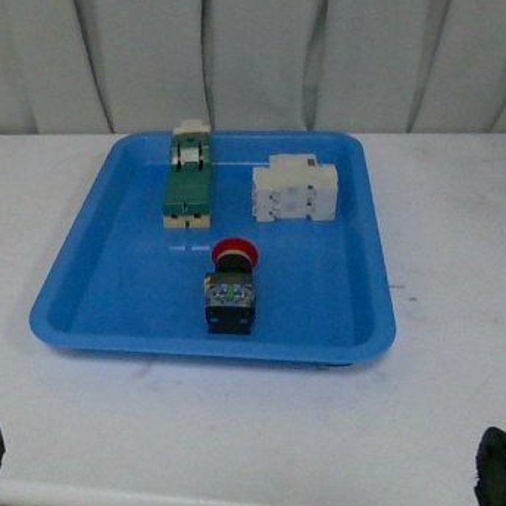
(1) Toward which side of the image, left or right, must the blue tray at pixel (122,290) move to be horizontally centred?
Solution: right
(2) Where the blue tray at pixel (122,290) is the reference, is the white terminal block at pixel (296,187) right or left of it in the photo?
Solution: right
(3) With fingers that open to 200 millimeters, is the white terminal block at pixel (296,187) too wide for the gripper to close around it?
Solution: no
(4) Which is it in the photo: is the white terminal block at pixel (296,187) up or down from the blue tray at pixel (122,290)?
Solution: up
